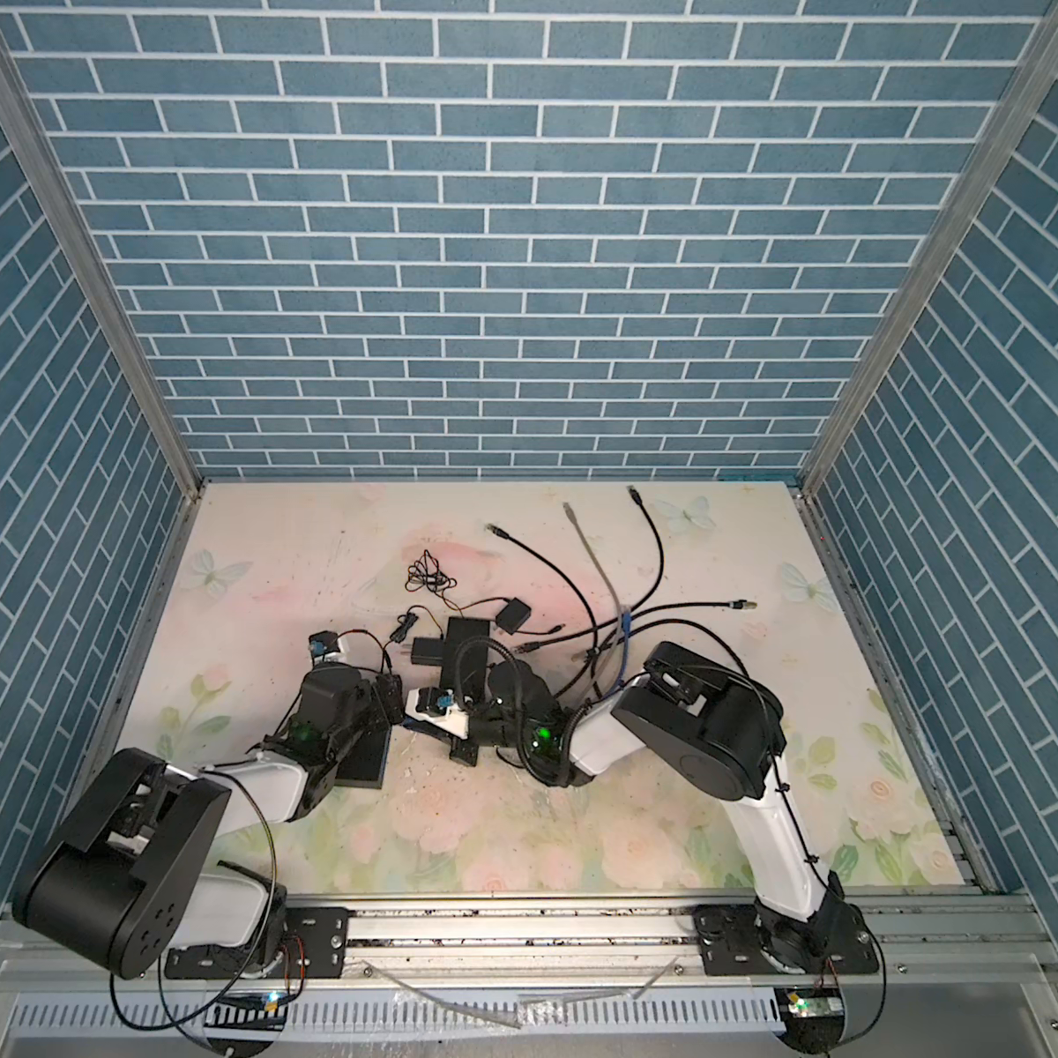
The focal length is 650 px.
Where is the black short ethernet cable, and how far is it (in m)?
(495, 530), 1.161 m
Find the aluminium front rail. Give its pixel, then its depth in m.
(341, 945), 0.746 m
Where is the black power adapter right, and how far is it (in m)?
(516, 612), 1.040 m
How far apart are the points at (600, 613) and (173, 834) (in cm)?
73.7
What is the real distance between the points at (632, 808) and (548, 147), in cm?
86.4
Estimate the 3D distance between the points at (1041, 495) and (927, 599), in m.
0.243
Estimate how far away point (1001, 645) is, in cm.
82.4
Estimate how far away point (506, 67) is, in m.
0.761
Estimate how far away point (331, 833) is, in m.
0.836
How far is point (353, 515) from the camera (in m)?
1.206
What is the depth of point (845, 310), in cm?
101.0
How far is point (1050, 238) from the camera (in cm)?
75.9
